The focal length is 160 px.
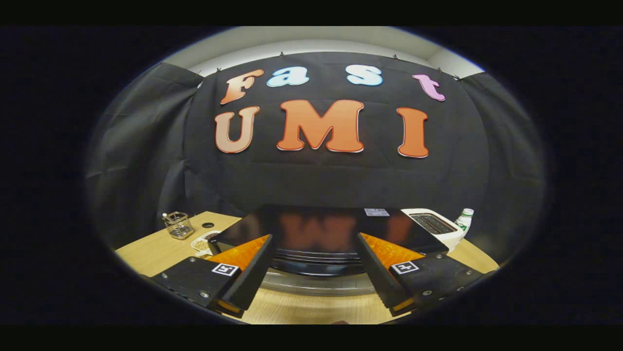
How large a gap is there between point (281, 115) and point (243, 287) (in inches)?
30.02

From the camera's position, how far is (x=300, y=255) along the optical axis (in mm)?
200

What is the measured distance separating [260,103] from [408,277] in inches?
34.54

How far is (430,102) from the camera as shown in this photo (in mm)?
553

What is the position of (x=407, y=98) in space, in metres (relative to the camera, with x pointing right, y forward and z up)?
(0.448, 0.574, 0.463)

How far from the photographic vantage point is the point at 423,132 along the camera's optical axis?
0.60m

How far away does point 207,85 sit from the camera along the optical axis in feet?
2.24

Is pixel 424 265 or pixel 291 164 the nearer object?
pixel 424 265

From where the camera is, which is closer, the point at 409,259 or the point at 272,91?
the point at 409,259

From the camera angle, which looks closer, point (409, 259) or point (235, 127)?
point (409, 259)

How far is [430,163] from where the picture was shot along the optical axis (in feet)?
2.05

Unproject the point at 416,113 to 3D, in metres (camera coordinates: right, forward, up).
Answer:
(0.484, 0.583, 0.374)

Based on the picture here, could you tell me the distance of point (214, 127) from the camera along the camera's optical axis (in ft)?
2.46

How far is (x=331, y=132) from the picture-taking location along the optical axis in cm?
66.7

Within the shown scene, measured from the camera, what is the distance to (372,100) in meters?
0.61

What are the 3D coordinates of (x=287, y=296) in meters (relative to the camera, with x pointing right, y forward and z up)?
(-0.056, 0.238, -0.267)

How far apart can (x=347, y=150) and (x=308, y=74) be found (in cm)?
49.1

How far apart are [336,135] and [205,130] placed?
0.78 metres

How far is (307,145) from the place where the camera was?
0.69 meters

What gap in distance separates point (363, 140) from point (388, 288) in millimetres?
673

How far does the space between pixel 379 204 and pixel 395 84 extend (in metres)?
0.70
